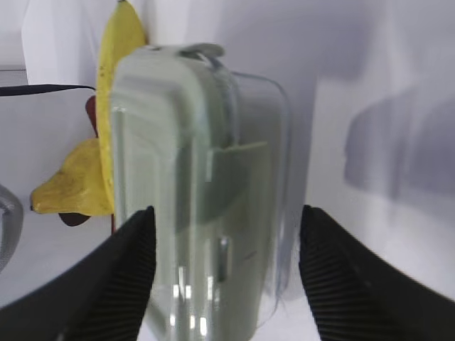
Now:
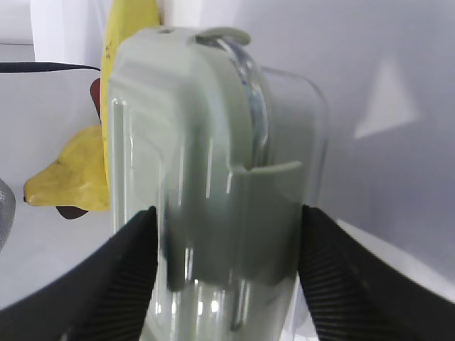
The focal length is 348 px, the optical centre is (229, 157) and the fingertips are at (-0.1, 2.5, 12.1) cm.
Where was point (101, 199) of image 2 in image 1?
[101, 203]
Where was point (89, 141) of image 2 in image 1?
[87, 152]
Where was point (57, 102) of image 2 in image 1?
[56, 120]
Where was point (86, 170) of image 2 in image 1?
[86, 177]
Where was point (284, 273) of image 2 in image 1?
[257, 228]
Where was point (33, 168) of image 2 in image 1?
[36, 181]
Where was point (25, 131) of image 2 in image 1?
[28, 148]
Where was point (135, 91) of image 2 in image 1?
[133, 100]
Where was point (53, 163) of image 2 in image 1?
[56, 173]
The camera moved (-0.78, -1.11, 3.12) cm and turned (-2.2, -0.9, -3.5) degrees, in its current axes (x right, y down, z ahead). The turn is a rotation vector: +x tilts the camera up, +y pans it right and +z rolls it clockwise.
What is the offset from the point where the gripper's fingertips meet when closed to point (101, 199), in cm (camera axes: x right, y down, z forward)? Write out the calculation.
In image 1: (101, 203)
Lens distortion: small
With the camera's turn undone = (101, 203) rotated by (2.2, 0.9, 3.5) degrees = (106, 182)
Shift in y = 182 − 199 = -17 px
Pixels from centre = 182 − 157 = 25 px
Depth = (focal length × move down − pixels from centre × move ahead) ÷ shift = (348 × (-1.11) − 25 × 3.12) ÷ (-17) = (-386.28 − 78) ÷ (-17) = -464.28 ÷ (-17) = 27.3 cm
Right of the camera = (x − centre x) × depth ÷ focal length = (101 − 229) × 27.3 ÷ 348 = -10.0 cm
Down from the camera = (y − centre y) × depth ÷ focal length = (199 − 157) × 27.3 ÷ 348 = 3.3 cm
From the fingertips = (right, down, depth) − fingertips = (-10.0, 3.3, 27.3) − (-0.1, 2.5, 12.1) = (-9.9, 0.8, 15.2) cm
If I closed now, would that point be between the fingertips? no
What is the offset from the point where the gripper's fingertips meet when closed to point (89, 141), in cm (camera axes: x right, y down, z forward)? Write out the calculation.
In image 1: (87, 152)
Lens distortion: small
With the camera's turn undone = (87, 152) rotated by (2.2, 0.9, 3.5) degrees = (94, 130)
Shift in y = 130 − 141 = -11 px
Pixels from centre = 130 − 157 = -27 px
Depth = (focal length × move down − pixels from centre × move ahead) ÷ shift = (348 × (-1.11) − (-27) × 3.12) ÷ (-11) = (-386.28 − (-84.24)) ÷ (-11) = -302.04 ÷ (-11) = 27.5 cm
Right of the camera = (x − centre x) × depth ÷ focal length = (89 − 229) × 27.5 ÷ 348 = -11.1 cm
Down from the camera = (y − centre y) × depth ÷ focal length = (141 − 157) × 27.5 ÷ 348 = -1.3 cm
From the fingertips = (right, down, depth) − fingertips = (-11.1, -1.3, 27.5) − (-0.1, 2.5, 12.1) = (-11.0, -3.8, 15.4) cm
If I closed now, would that point be between the fingertips? no
